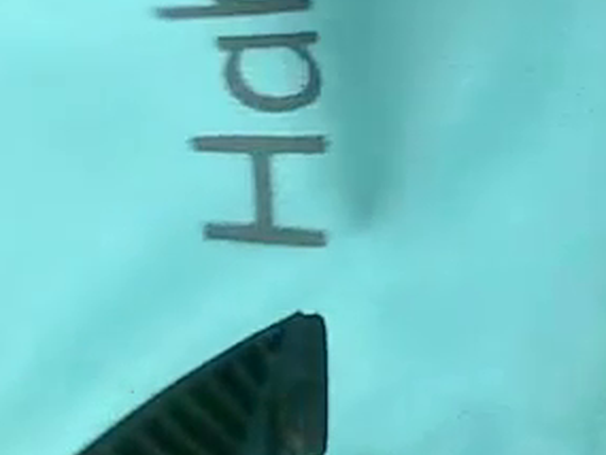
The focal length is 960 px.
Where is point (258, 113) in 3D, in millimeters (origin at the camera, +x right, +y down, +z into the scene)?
(-6, -15, 126)

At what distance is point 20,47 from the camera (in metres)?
0.121

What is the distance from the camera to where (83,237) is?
0.143m

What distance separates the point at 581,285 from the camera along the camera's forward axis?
14.3 cm

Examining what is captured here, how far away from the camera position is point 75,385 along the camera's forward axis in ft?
0.524

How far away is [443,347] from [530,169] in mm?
38

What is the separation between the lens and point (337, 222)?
0.137 m

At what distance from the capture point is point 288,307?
0.146m

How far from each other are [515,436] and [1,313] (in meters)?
0.087

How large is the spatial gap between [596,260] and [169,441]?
0.226 ft

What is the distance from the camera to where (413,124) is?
0.125 metres

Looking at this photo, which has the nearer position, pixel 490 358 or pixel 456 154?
pixel 456 154

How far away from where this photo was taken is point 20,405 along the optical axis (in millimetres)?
164

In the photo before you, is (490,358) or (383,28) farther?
(490,358)

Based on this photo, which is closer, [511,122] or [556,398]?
[511,122]

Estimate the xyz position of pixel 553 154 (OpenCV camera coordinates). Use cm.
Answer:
(3.4, -1.0, 12.7)

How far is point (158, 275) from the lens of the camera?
0.143 metres

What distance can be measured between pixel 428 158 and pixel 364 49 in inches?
0.76

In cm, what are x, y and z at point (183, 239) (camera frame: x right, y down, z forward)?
(-1.7, 0.2, 14.0)
